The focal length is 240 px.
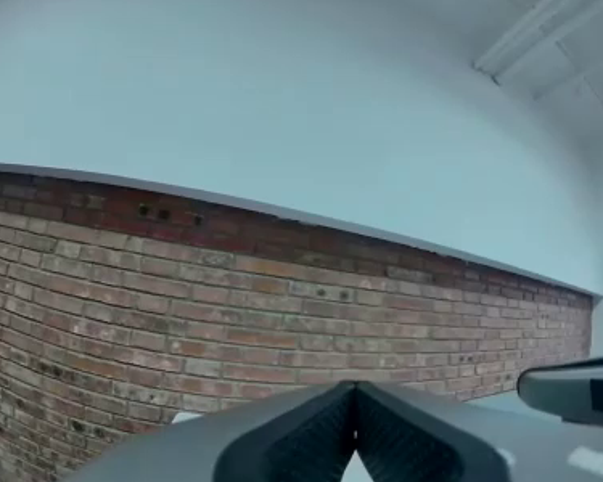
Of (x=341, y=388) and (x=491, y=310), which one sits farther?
(x=491, y=310)

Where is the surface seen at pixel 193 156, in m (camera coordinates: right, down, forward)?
(-0.312, -0.241, 0.686)

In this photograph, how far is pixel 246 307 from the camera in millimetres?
748

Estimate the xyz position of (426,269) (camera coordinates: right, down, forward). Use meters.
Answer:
(0.505, 0.109, 0.889)

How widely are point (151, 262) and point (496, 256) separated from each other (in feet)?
4.228

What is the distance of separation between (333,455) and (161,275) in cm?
79.0

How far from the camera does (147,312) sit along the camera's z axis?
2.273ft

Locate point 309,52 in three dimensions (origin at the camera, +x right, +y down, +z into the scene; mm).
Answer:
(-2, -752, 860)

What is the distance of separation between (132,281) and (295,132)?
2.233 ft

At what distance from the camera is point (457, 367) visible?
806 mm

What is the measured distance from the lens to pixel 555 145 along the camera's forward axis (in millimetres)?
1234

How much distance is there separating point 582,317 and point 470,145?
1.829m

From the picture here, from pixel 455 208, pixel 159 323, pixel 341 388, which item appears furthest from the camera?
pixel 455 208

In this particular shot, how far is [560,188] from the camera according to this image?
3.606ft

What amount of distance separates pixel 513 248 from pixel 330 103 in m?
1.020

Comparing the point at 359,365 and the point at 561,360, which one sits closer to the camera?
the point at 359,365

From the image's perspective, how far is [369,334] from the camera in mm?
786

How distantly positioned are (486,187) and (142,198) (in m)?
1.360

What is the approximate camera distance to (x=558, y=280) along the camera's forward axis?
0.896m

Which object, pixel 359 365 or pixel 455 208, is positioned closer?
pixel 359 365

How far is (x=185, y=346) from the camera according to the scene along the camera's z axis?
68.8 centimetres

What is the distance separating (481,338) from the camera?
860 mm

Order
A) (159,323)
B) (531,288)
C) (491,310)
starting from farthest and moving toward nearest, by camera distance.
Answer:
(531,288) → (491,310) → (159,323)
